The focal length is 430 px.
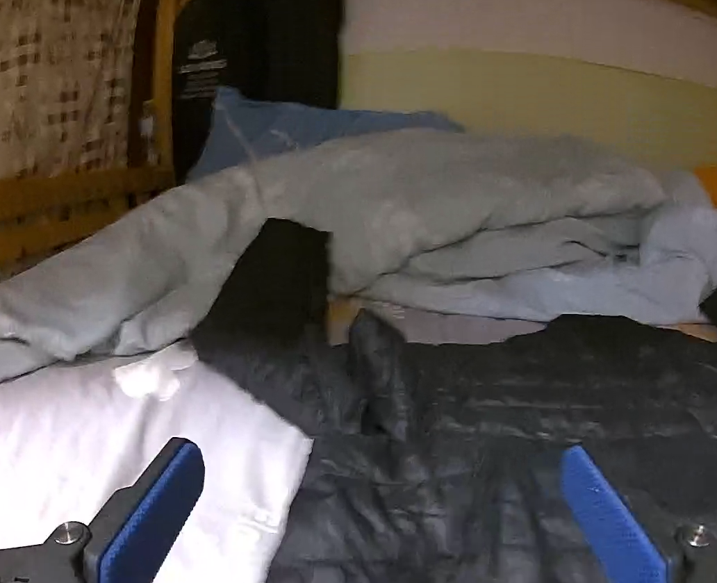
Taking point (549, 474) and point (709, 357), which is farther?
point (709, 357)

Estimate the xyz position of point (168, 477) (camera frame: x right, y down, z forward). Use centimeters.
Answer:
(-4.5, 4.2, 8.6)

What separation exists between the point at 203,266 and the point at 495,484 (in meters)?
0.550

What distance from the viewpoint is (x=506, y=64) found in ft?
3.287

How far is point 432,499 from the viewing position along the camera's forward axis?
18.9 centimetres

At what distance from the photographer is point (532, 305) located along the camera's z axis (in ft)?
1.967

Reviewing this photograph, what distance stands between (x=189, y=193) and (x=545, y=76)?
95.8cm

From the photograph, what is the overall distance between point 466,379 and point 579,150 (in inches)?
28.94

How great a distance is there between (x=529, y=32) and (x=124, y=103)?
1.129 metres

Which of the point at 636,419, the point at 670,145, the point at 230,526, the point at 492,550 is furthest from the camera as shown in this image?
the point at 670,145

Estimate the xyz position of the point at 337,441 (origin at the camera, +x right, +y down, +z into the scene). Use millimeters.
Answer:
(-12, 80, 219)

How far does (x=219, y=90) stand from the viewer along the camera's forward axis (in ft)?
3.512

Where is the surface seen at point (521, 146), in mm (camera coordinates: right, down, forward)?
(361, -331, 872)

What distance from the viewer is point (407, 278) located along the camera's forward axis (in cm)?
67.7

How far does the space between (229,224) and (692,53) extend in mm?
1403

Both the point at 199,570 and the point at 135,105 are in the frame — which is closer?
the point at 199,570

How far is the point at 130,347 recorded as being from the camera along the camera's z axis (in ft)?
1.593

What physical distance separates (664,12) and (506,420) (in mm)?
1379

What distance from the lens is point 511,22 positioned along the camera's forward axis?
96.5 centimetres

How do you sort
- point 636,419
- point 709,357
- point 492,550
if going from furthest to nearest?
point 709,357 → point 636,419 → point 492,550

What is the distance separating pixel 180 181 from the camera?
3.887 feet

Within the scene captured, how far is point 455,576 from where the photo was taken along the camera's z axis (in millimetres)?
148
